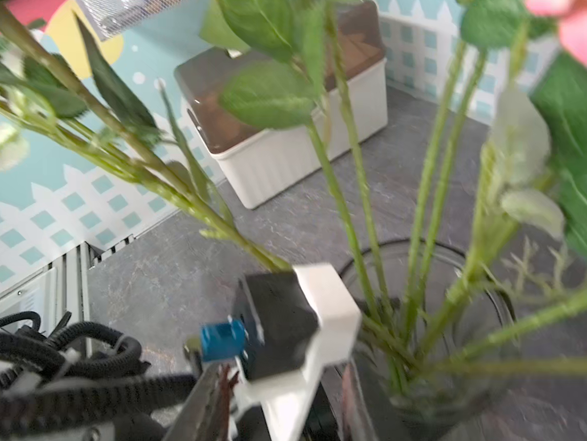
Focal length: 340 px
Prompt: How far left or right of the fingertips is the vase at column 471, row 439? Answer in centimetres.
Response: 17.2 centimeters right

Prompt: Please estimate how far the vase at column 471, row 439 lies ahead of the gripper tips along its pointing axis. Answer in centimetres.
Response: ~12.6 centimeters

Prompt: How big a vertical shift, in the tool frame, aims the gripper at the vase at column 471, row 439? Answer in centimetres.
Response: 23.8 centimeters down

